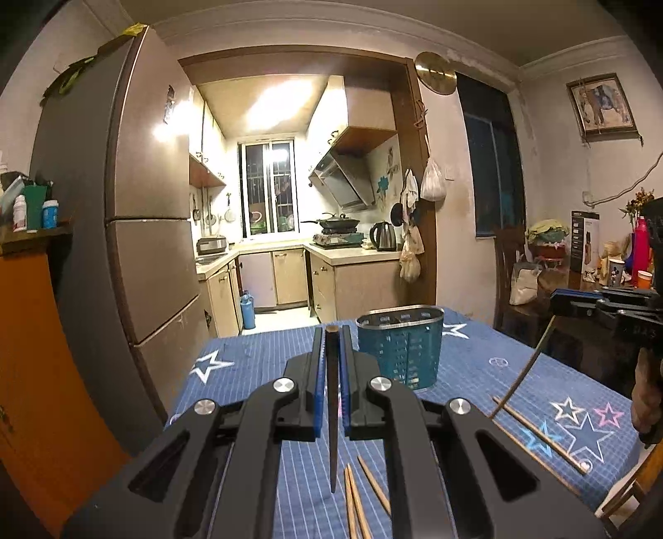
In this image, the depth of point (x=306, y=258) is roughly 2.95 meters.
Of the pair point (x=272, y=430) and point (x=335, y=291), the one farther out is point (x=335, y=291).
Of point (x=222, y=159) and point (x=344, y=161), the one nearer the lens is point (x=344, y=161).
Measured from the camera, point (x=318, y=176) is 2.80 meters away.
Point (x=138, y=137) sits 0.52 meters from the camera.
